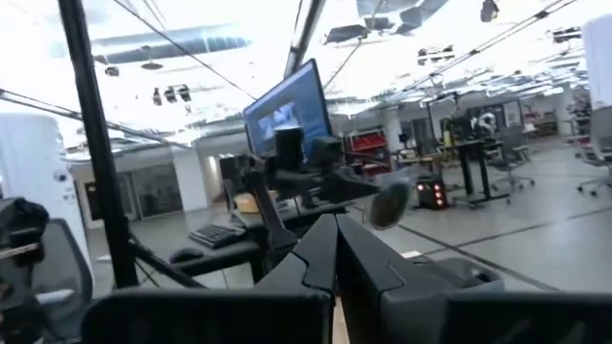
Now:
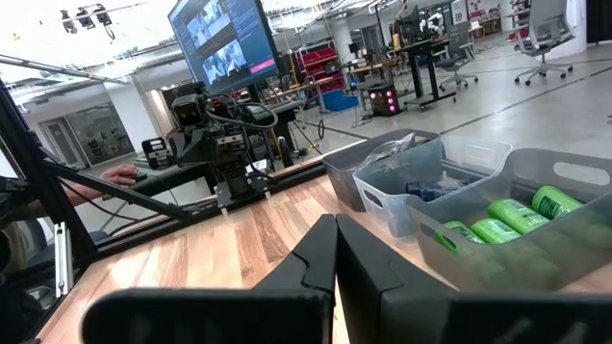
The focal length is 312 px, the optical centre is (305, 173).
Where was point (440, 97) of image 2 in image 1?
[492, 197]
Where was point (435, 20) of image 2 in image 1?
[487, 119]
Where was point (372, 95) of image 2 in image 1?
[420, 187]
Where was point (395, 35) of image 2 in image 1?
[446, 132]
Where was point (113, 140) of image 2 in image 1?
[166, 196]
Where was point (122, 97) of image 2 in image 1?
[183, 160]
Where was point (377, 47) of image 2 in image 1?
[427, 139]
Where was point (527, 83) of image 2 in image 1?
[593, 193]
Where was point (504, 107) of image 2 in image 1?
[567, 217]
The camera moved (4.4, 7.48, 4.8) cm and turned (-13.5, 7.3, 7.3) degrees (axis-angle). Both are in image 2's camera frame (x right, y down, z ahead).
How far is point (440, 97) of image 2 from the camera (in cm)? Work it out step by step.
Match in image 1: (492, 197)
Lens distortion: small
With the camera's turn undone = (492, 197) rotated by (13.5, -7.3, -7.3) degrees = (441, 103)
Parallax in y = 103 - 97 = 6 px, too small to triangulate
Depth by eye ≈ 438.0 cm
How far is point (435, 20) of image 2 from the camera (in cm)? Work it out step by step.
Match in image 1: (487, 119)
Lens distortion: small
With the camera's turn undone = (487, 119) rotated by (13.5, -7.3, -7.3) degrees = (436, 24)
Parallax in y = 24 - 20 = 4 px, too small to triangulate
Depth by eye ≈ 449.1 cm
